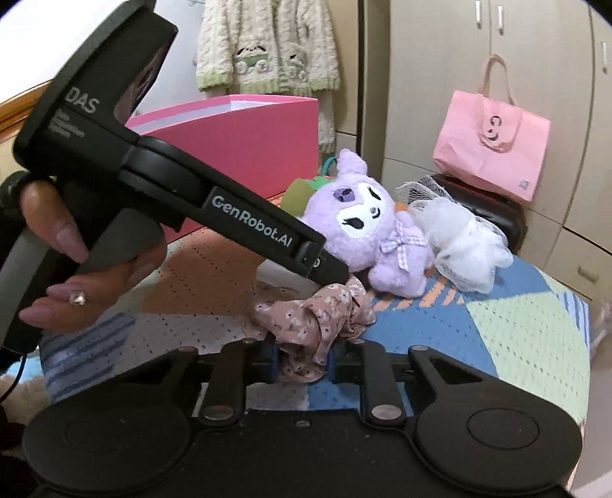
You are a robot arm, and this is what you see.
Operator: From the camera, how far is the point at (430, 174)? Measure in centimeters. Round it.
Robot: 90 cm
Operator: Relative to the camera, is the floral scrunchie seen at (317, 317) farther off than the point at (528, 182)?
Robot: no
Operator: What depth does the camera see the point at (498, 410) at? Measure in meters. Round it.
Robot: 0.05 m
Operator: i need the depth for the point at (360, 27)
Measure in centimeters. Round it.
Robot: 58 cm
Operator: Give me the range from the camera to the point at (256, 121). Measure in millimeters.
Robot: 260 mm
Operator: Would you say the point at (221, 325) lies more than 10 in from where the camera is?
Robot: no
